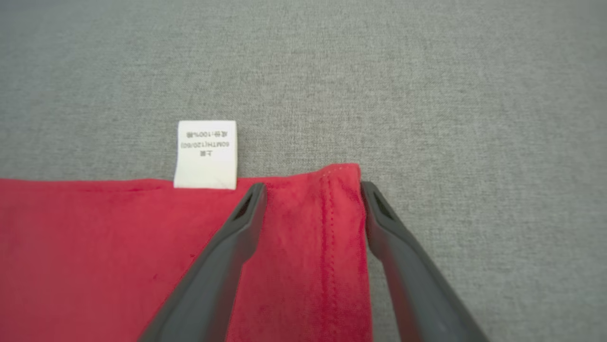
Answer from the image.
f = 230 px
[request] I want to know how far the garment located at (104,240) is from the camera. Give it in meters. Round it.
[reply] 0.10m.
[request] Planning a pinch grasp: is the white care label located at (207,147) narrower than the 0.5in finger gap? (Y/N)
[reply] N.
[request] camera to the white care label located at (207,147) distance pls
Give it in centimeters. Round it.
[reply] 11cm.
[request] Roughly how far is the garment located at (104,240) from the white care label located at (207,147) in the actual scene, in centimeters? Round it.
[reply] 6cm.
